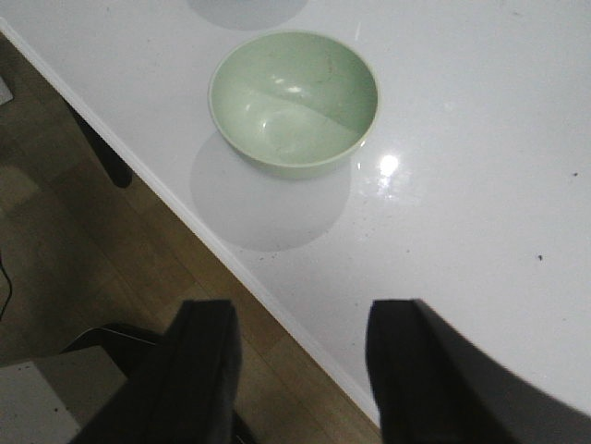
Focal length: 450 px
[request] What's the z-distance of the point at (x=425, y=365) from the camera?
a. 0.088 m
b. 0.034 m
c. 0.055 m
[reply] a
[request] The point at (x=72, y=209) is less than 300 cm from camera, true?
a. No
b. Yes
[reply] b
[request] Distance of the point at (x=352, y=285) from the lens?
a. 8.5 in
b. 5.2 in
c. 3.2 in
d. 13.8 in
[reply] d
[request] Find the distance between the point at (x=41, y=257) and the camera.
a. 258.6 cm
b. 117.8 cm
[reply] b
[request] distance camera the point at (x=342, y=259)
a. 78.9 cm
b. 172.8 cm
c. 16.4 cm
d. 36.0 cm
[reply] d
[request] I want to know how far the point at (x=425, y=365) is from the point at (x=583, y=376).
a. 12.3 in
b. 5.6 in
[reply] a
